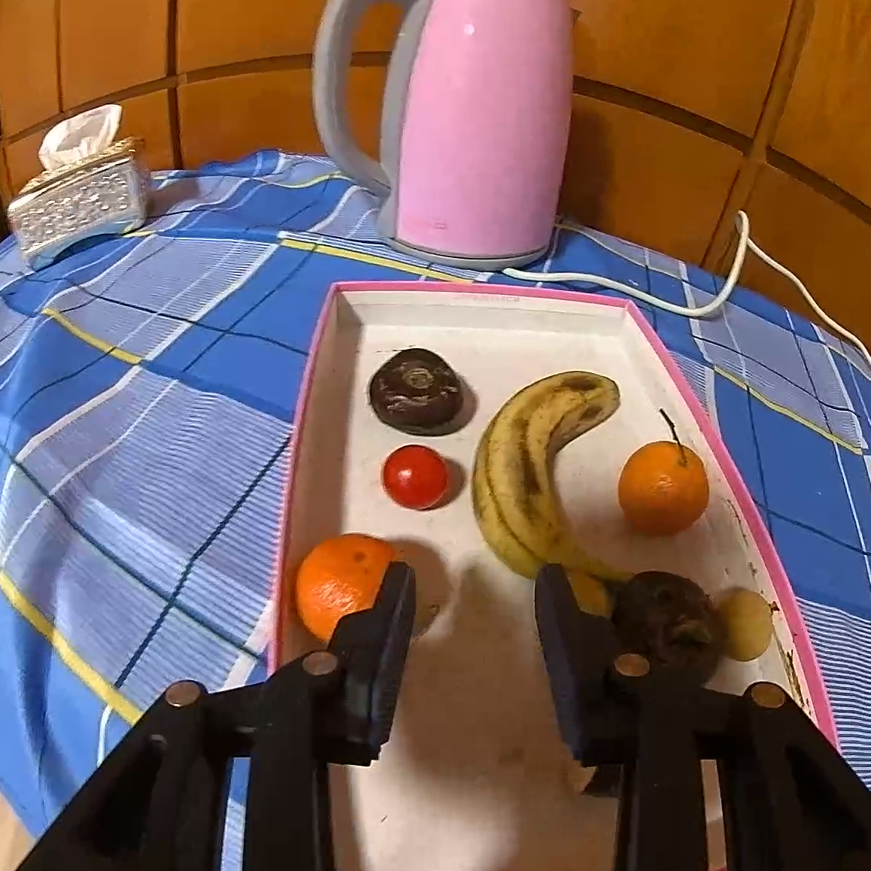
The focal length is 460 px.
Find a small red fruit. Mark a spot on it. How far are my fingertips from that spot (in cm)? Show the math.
Where the fingertips would meet: at (471, 573), depth ≈ 13.1 cm
Small red fruit: at (414, 476), depth ≈ 17.4 cm
Forward = object depth - fingertip depth = 17.4 - 13.1 = 4.3 cm
Right of the fingertips ≈ -2.2 cm
Down from the fingertips ≈ -2.6 cm
Total distance = √(forward² + right² + down²) = √(4.3² + (-2.2)² + (-2.6)²) = 5.5 cm
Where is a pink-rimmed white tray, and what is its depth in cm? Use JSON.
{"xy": [315, 411], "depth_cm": 19.3}
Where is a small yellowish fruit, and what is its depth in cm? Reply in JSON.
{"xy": [747, 623], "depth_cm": 14.8}
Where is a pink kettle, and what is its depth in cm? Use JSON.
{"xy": [468, 109], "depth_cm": 23.6}
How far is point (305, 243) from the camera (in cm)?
32.3
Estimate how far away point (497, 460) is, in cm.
17.8
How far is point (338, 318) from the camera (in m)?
0.248
